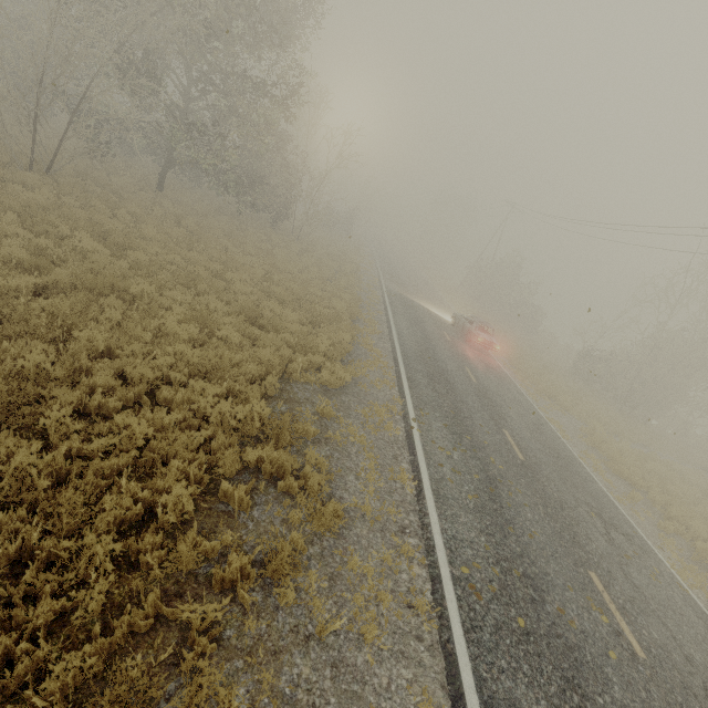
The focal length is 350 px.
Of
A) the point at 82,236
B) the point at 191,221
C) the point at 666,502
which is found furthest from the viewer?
the point at 191,221

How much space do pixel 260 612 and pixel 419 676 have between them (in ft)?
7.05

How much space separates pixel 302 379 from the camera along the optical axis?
9.33 meters

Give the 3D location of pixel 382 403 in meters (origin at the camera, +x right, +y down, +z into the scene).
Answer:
(0.82, 1.43, 10.28)

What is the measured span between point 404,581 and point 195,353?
19.1 ft

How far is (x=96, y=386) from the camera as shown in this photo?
20.0ft

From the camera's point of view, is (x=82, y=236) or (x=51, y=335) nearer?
(x=51, y=335)

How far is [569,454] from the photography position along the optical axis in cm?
1290

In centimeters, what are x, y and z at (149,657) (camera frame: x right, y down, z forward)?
(-201, 299, 349)

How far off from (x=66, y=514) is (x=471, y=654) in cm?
541

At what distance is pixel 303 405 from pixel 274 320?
11.6ft

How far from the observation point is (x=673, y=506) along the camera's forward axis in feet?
40.7

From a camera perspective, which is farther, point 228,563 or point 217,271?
point 217,271

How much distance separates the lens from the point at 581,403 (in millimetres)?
20906

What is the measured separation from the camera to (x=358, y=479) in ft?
23.1

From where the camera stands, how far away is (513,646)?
16.7 ft

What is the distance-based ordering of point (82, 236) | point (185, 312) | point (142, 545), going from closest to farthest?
point (142, 545) < point (185, 312) < point (82, 236)

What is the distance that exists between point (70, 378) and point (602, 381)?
33.7 meters

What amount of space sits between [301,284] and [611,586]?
14.1 meters

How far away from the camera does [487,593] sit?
18.8ft

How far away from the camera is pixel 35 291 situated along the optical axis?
7.97m

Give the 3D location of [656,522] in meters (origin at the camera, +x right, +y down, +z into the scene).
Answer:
(9.91, 5.53, 11.59)

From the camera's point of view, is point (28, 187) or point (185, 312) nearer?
point (185, 312)
